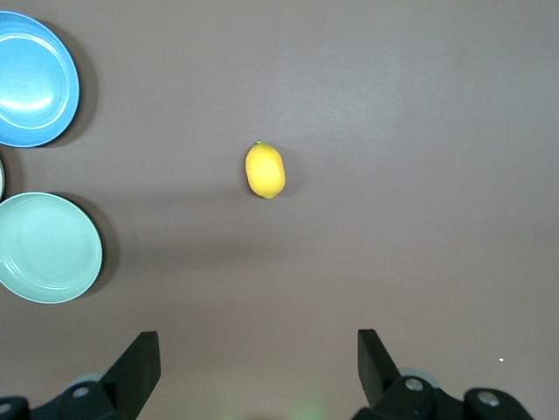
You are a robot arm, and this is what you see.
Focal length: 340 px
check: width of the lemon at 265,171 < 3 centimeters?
nope
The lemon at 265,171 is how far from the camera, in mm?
It's 514 millimeters away.
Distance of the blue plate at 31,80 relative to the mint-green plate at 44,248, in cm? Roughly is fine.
Estimated: 28 centimeters.
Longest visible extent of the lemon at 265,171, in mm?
92 millimeters.
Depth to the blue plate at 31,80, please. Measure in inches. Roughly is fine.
21 inches from the camera.
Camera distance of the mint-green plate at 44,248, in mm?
Close to 586 millimeters.
